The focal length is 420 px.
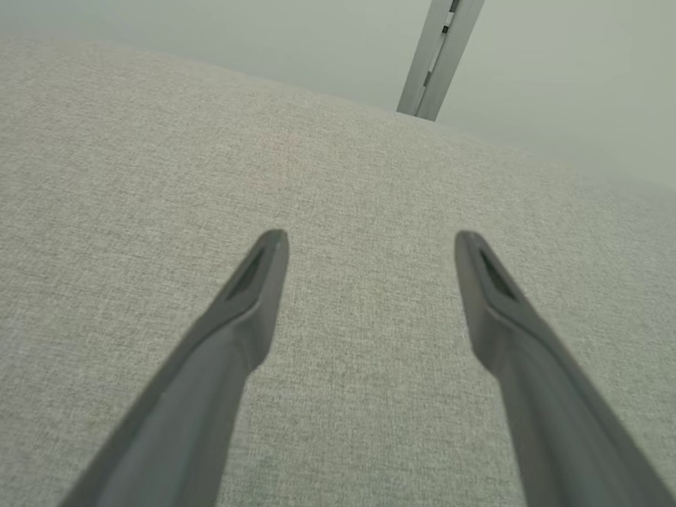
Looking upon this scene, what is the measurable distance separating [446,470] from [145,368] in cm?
13.0

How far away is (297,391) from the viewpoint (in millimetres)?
184

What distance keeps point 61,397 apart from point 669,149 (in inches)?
39.27

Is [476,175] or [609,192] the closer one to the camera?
[476,175]

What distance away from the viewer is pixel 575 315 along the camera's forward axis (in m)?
0.249

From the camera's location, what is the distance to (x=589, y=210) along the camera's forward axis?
349 millimetres

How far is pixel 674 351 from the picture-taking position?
247 millimetres

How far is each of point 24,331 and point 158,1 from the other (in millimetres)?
633

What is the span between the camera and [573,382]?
0.066 metres

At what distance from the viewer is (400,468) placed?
17.2 centimetres

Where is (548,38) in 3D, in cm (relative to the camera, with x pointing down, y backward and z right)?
(-35.4, -63.9, 34.6)

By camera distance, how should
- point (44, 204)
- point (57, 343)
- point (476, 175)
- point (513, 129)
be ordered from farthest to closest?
1. point (513, 129)
2. point (476, 175)
3. point (44, 204)
4. point (57, 343)

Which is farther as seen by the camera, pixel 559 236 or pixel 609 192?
pixel 609 192

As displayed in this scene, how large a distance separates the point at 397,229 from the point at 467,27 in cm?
53.4

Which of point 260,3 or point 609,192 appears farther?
point 260,3

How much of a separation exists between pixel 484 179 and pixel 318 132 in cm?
14.6

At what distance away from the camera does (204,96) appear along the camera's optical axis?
349mm

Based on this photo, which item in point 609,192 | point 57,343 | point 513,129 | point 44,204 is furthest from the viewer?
point 513,129

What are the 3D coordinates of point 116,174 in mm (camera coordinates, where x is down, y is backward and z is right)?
(-48, -250, -131)

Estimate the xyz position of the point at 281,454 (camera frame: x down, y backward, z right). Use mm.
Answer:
(77, -168, -22)

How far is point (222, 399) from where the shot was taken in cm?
7.1

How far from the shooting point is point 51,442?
15.4cm

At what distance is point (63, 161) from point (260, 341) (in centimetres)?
23.1
